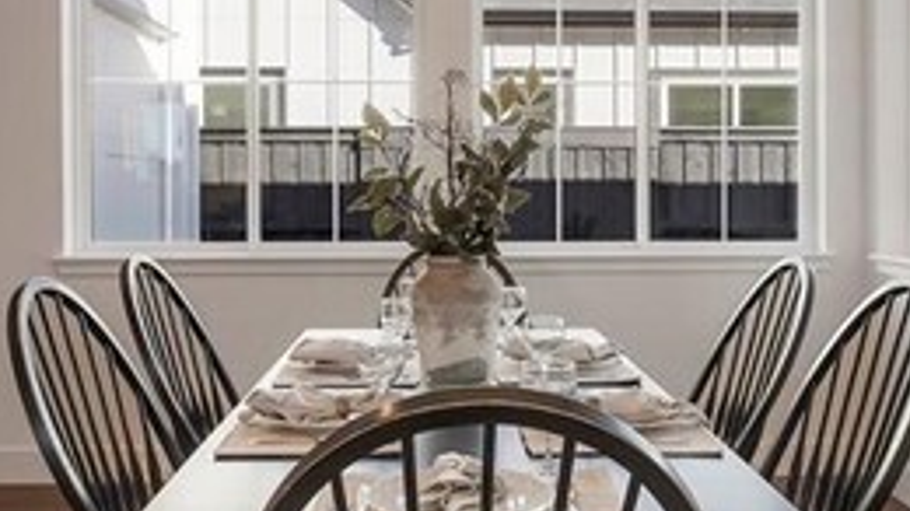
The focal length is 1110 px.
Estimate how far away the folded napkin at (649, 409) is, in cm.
207.2
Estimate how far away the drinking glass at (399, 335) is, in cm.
265.2
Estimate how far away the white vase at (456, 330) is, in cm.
205.9
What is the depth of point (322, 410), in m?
2.129
